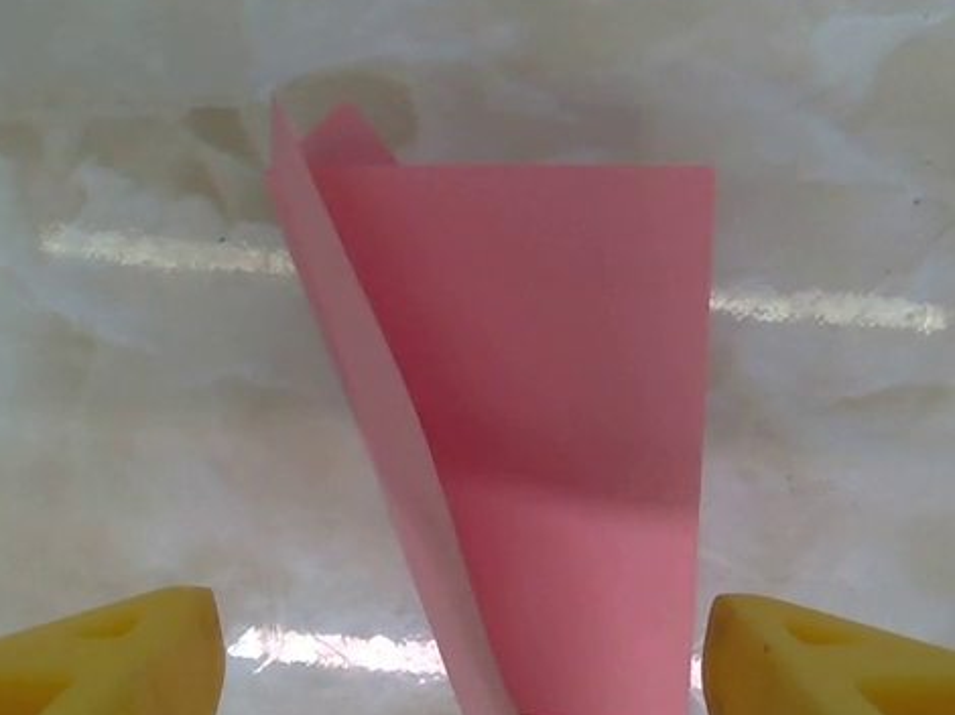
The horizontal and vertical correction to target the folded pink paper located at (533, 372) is 0.011 m to the right and 0.010 m up.
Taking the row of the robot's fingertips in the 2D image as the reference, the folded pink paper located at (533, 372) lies above it.
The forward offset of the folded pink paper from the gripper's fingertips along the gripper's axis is 0.045 m.
